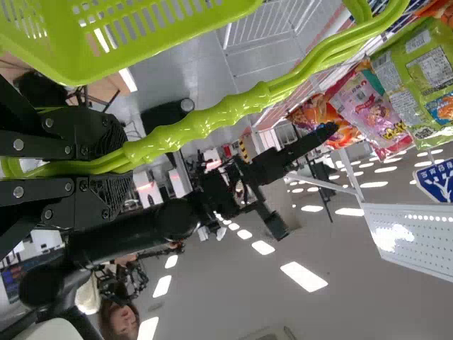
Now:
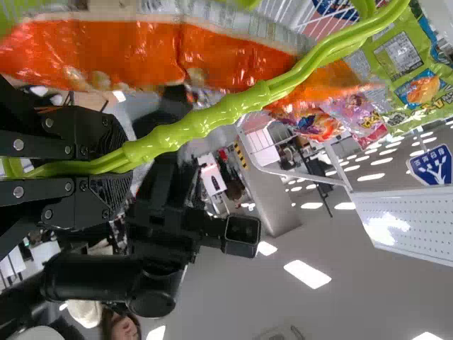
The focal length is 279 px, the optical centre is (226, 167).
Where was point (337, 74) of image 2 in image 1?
moved
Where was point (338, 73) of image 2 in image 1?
moved
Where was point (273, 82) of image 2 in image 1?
moved
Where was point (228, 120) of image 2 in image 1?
moved
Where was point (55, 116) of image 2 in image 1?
on the gripper
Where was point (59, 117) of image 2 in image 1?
on the gripper
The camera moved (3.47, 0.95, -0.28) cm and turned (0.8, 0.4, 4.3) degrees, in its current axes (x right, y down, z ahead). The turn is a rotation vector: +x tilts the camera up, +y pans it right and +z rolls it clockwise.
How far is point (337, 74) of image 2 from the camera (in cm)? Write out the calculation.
In image 1: it moved, so can't triangulate
Depth ≈ 17.1 cm
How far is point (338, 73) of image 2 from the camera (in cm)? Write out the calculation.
In image 1: it moved, so can't triangulate
Depth ≈ 17.2 cm
